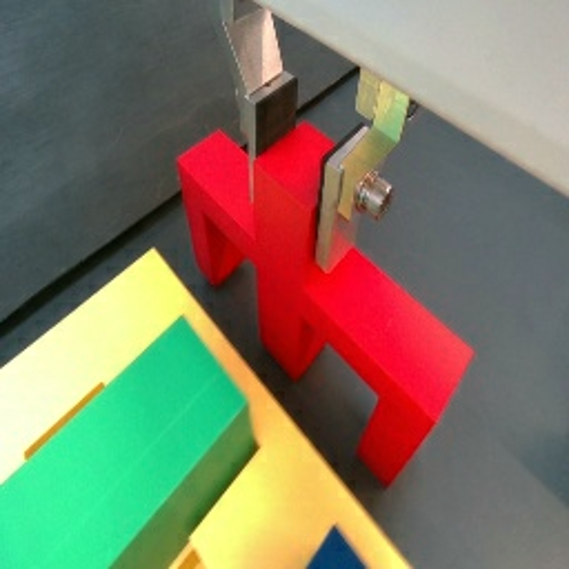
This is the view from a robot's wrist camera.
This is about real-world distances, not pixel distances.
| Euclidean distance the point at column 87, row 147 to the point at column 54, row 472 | 19 cm |
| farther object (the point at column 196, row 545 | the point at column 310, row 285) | The point at column 310, row 285 |
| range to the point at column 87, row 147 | 24 cm |
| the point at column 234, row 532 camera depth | 12 cm |
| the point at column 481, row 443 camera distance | 18 cm |
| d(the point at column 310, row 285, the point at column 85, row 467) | 10 cm |
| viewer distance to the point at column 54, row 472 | 10 cm |
